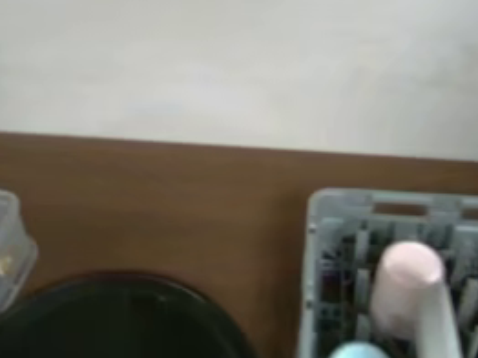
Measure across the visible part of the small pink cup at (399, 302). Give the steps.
True size ≈ 10.5 cm
Opposite edges: (389, 335), (419, 243)
Apparent size = √((419 - 389)² + (335 - 243)²) = 97 px
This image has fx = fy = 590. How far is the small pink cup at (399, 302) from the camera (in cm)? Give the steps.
Distance from the camera = focal length · true size / apparent size = 590 · 10.5 / 97 = 63.9 cm
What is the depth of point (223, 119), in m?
0.894
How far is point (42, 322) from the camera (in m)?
0.718
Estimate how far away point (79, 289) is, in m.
0.737
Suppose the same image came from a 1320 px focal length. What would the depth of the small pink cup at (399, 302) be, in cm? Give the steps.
Distance from the camera = focal length · true size / apparent size = 1320 · 10.5 / 97 = 142.9 cm
